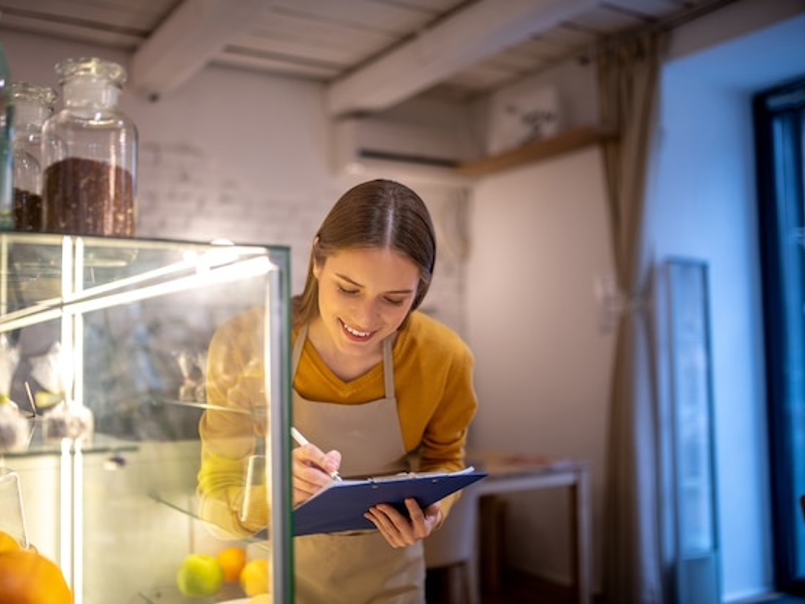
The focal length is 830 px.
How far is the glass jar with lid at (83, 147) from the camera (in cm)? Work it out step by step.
Opposite edges: (92, 57), (87, 235)
Actual size ≈ 23.0 cm
Size in pixels = sqrt((92 - 87)^2 + (235 - 57)^2) = 178 px
Distance from the camera = focal length * actual size / size in pixels = 830 * 23.0 / 178 = 107.2 cm
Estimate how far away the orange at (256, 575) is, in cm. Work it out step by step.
Opposite edges: (254, 559), (254, 596)
Actual size ≈ 4.3 cm
Size in pixels = 596 - 559 = 37 px
Distance from the camera = focal length * actual size / size in pixels = 830 * 4.3 / 37 = 96.5 cm
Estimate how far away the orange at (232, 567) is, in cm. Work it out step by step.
Opposite edges: (231, 546), (231, 583)
Actual size ≈ 4.3 cm
Size in pixels = 583 - 546 = 37 px
Distance from the camera = focal length * actual size / size in pixels = 830 * 4.3 / 37 = 96.5 cm
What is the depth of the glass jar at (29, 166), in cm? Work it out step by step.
Opposite edges: (34, 84), (34, 231)
Actual size ≈ 20.3 cm
Size in pixels = 231 - 84 = 147 px
Distance from the camera = focal length * actual size / size in pixels = 830 * 20.3 / 147 = 114.6 cm
